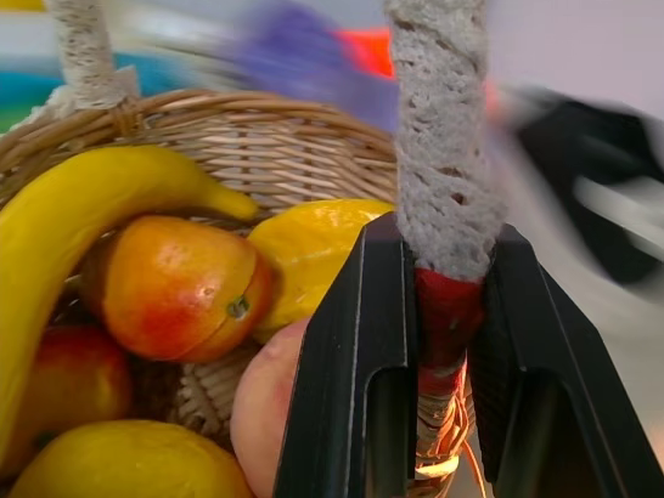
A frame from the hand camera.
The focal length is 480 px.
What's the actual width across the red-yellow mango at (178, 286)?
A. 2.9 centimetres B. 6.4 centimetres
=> B
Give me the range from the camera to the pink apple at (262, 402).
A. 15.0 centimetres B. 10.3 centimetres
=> A
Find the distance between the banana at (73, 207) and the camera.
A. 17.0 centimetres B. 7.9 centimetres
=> A
